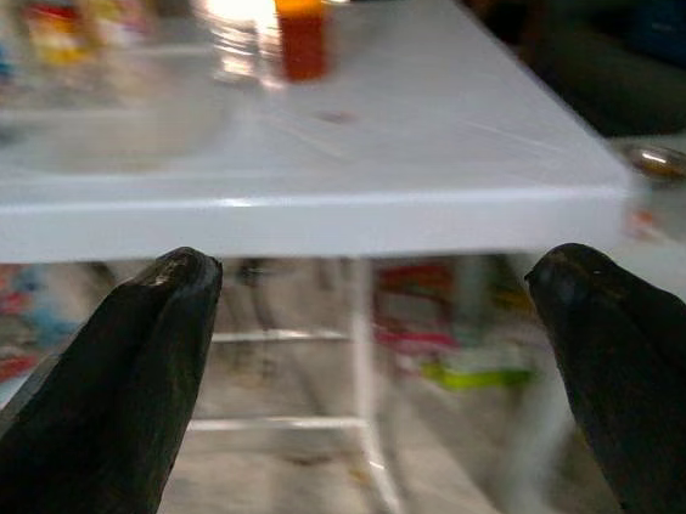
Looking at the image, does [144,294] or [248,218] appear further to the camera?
[248,218]

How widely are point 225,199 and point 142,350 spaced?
0.248m

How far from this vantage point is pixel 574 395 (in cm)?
8.9

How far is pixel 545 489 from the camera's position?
2.908ft

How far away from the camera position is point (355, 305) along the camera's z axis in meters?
0.784

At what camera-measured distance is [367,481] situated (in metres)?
0.903

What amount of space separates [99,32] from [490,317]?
0.840m

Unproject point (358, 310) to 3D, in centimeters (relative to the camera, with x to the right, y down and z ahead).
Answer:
(2.4, 8.5, 78.4)

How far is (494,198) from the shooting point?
0.292 metres

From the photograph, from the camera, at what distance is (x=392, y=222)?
30.2 centimetres

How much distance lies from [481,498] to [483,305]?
350 millimetres

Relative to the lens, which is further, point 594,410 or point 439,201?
point 439,201

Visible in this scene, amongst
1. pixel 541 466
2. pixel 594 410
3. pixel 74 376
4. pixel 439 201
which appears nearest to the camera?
pixel 74 376

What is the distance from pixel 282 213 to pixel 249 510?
0.751 m

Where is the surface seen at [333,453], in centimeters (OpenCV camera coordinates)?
(-1.8, 37.5, 94.8)

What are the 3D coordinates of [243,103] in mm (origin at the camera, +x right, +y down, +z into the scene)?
(-93, -144, 456)

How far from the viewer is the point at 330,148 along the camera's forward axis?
1.187 ft

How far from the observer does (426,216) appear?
299mm

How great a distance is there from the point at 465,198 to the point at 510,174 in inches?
1.61

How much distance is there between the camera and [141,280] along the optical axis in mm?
80

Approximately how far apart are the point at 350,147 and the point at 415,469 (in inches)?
29.36

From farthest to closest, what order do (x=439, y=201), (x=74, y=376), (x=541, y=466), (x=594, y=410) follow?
(x=541, y=466) > (x=439, y=201) > (x=594, y=410) > (x=74, y=376)

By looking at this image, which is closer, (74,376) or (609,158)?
(74,376)
